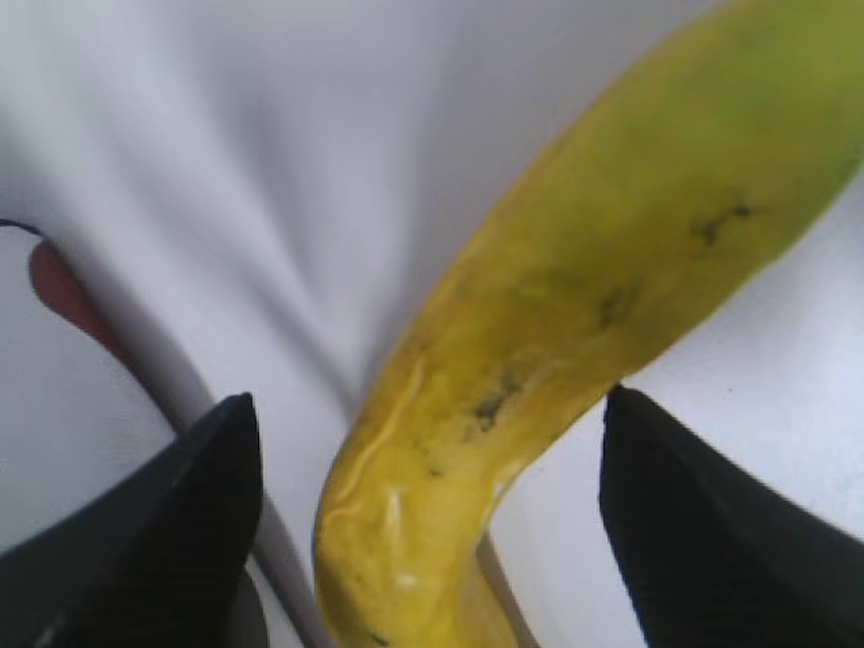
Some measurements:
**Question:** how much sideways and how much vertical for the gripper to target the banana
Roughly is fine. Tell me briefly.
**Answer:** I'd say 4 centimeters right and 5 centimeters up.

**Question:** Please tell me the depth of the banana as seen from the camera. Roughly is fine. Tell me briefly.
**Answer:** Depth: 9 centimeters.

